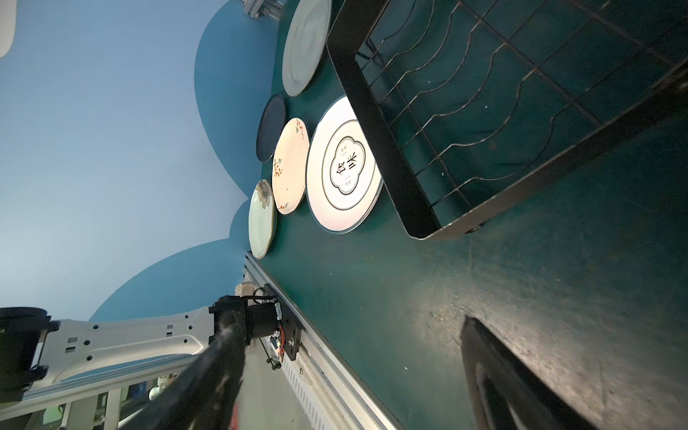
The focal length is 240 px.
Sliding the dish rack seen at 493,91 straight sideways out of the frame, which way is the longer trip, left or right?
Left
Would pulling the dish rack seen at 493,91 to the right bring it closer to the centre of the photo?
No
